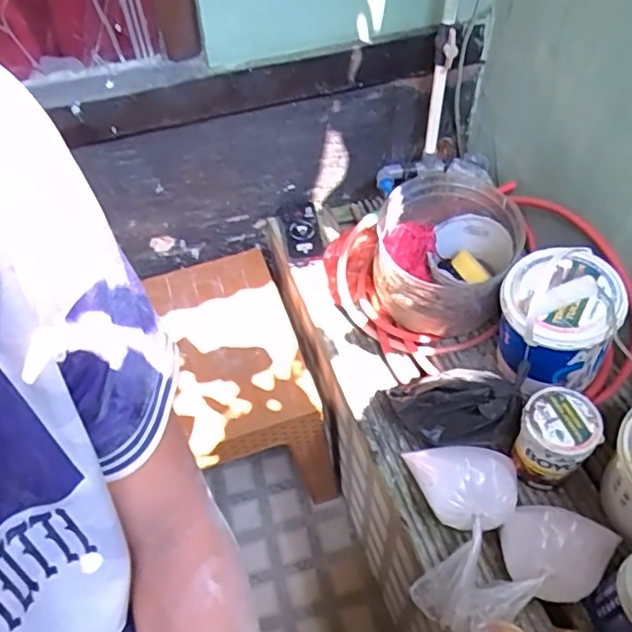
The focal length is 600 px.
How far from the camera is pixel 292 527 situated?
150.3cm

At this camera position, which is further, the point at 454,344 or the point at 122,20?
the point at 454,344

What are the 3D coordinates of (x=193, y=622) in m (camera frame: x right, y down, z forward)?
(-0.071, 0.176, 0.347)

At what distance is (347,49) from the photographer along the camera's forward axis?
3.461ft

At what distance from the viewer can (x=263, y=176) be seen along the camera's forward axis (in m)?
1.246

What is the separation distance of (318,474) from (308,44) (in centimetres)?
92.8

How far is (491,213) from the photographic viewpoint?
3.493 ft

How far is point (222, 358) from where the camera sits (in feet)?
4.084

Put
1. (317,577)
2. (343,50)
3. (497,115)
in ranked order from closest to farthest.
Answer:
(343,50) < (497,115) < (317,577)

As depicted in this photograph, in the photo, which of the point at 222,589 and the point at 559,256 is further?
the point at 559,256

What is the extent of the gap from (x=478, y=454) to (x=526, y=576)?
18.0cm

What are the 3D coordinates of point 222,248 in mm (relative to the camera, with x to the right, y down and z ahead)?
(-211, -153, 1370)

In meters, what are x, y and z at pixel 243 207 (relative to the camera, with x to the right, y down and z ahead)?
(-0.156, -0.234, 1.298)

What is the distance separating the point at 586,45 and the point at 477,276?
1.304ft

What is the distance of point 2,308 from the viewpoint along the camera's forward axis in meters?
0.252

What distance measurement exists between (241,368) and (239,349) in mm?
42

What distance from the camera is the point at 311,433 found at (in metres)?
1.215

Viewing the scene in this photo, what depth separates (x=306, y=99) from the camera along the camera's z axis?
1.103 metres

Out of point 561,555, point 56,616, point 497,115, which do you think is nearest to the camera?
point 56,616

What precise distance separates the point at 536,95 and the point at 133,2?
724 millimetres

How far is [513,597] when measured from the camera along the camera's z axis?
2.595 feet

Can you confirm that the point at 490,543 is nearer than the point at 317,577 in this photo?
Yes

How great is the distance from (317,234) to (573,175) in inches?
20.05
